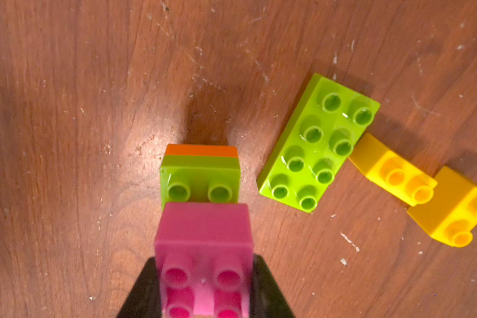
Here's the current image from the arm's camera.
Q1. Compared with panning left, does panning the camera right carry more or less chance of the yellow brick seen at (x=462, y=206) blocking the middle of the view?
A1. More.

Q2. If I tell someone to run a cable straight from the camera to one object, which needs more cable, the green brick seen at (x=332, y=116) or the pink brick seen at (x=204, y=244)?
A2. The green brick.

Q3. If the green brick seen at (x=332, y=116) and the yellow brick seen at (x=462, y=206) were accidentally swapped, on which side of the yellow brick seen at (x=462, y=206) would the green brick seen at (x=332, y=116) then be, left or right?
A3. Right.

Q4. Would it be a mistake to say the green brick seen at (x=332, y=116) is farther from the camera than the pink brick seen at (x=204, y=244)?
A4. No.

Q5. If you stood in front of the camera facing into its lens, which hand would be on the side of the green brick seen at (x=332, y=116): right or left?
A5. Left.

